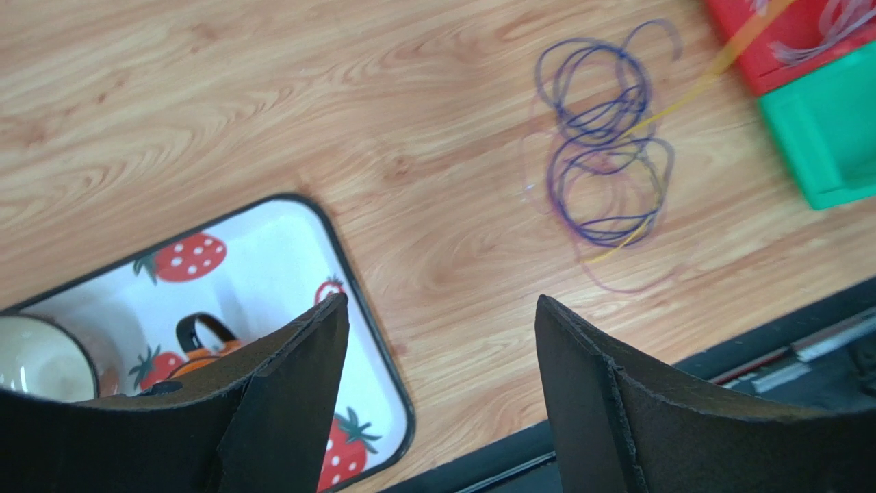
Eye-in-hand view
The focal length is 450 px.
Operator: distance gripper fingertips→the red plastic bin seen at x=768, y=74 (mm)? Leave out the unit.
Robot: 431
Operator: The strawberry-print tray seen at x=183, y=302 is how far from the camera (mm)? Leave out the unit.
Robot: 407
Operator: What side-to-side motion aligns the claw with the orange mug (mm)? Leave out the unit. Positive means right.
Robot: -186
Operator: How far left or right of the fingertips is the strawberry-print tray (mm)? Leave out the unit. Count right as positive.
Robot: -241
Operator: By how much should the gripper move forward to bring its tips level with the orange mug (mm)? Leave out the unit.
Robot: 69
